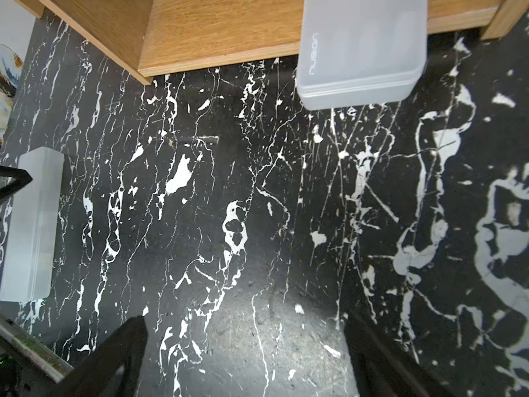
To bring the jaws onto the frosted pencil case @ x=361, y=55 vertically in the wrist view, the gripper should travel 10 cm up.
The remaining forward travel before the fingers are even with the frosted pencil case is 10 cm.
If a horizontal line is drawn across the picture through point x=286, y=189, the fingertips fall below it.
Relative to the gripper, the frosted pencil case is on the right.
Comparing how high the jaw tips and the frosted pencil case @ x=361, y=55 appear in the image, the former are lower.
